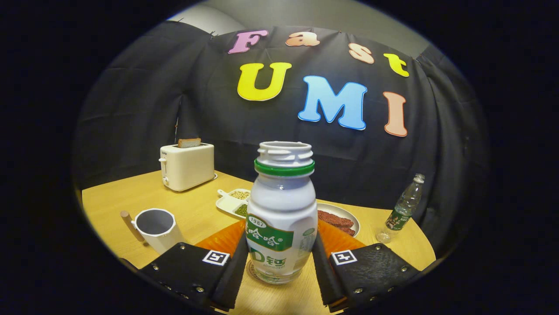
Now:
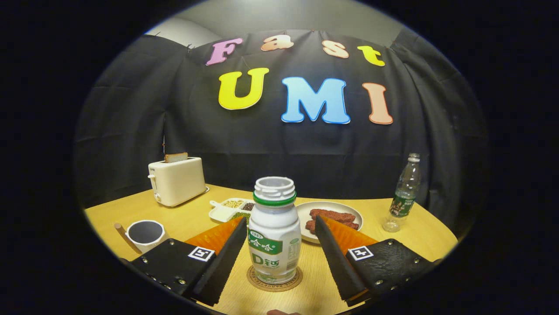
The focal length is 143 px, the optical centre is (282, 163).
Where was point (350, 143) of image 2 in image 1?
[361, 150]
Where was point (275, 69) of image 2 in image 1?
[298, 66]
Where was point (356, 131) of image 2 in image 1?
[369, 139]
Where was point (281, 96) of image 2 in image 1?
[300, 93]
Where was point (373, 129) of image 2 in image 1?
[386, 140]
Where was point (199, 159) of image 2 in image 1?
[212, 146]
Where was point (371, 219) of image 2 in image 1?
[367, 228]
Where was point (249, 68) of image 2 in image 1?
[271, 61]
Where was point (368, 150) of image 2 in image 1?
[377, 159]
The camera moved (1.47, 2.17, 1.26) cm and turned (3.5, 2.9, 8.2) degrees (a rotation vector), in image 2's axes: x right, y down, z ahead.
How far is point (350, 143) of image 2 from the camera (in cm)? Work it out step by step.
In image 1: (361, 150)
Lens distortion: too large to triangulate
Estimated depth ≈ 66.6 cm
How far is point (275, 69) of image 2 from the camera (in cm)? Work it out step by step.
In image 1: (298, 66)
Lens distortion: too large to triangulate
Estimated depth ≈ 68.3 cm
